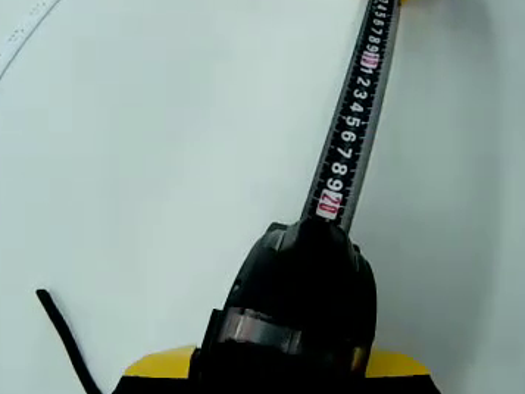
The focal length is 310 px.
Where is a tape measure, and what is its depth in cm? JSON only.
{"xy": [338, 178], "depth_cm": 16.3}
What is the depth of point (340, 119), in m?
0.174
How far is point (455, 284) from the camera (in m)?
0.157
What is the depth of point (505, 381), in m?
0.139
